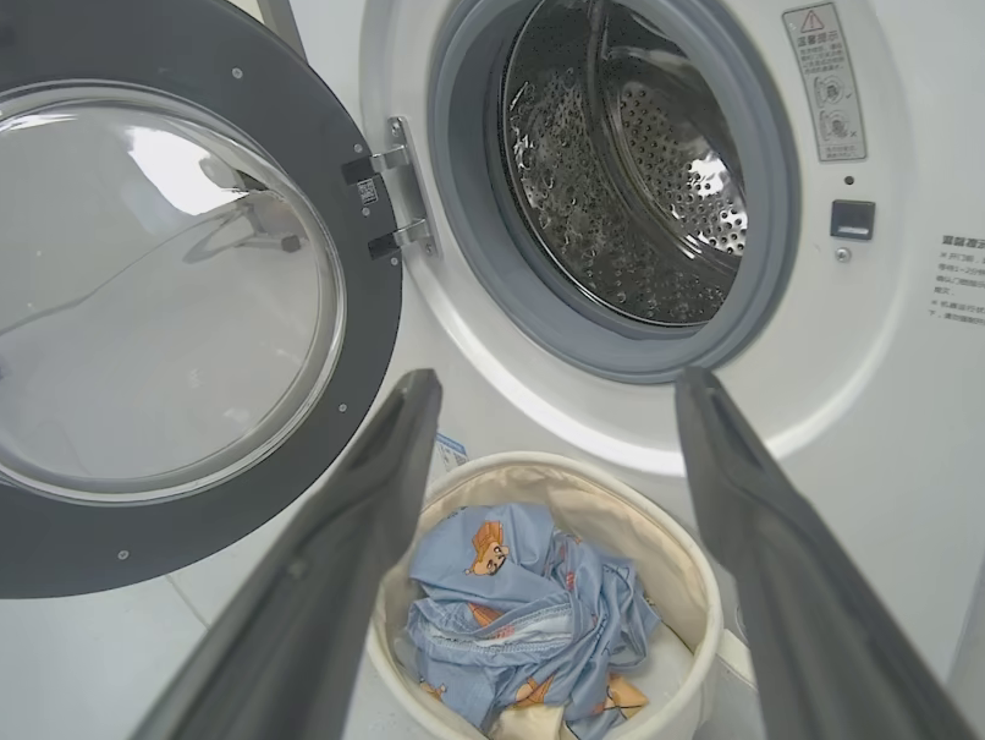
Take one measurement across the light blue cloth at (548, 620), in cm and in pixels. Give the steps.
Actual size ≈ 19.8 cm
Endpoints: (410, 608), (651, 630)
Apparent size = √((651 − 410)² + (630 − 608)²) = 242 px
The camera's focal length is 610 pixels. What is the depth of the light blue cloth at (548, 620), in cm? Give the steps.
Depth = focal length × actual size / apparent size = 610 × 19.8 / 242 = 49.9 cm
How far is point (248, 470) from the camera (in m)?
0.484
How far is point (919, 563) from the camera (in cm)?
38.6
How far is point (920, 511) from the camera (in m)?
0.370
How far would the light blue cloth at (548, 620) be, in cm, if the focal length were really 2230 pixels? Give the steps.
Depth = focal length × actual size / apparent size = 2230 × 19.8 / 242 = 182.5 cm
